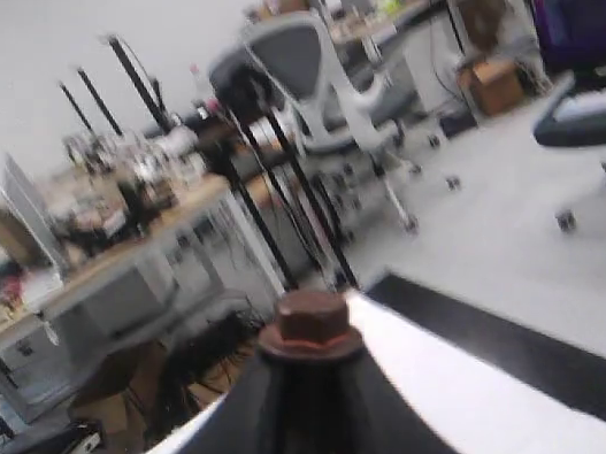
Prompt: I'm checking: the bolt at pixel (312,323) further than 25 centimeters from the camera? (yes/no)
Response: no

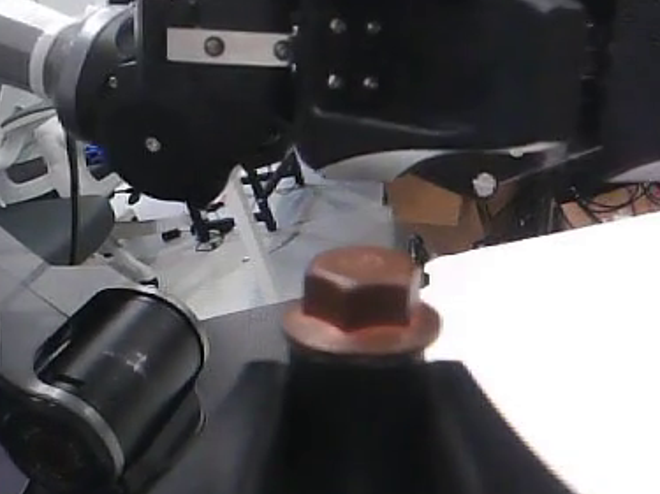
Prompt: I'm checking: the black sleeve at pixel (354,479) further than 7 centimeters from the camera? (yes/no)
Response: yes

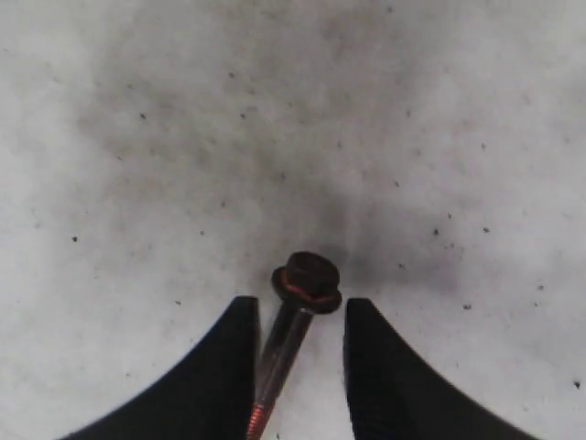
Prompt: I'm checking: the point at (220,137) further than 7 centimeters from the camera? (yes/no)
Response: yes

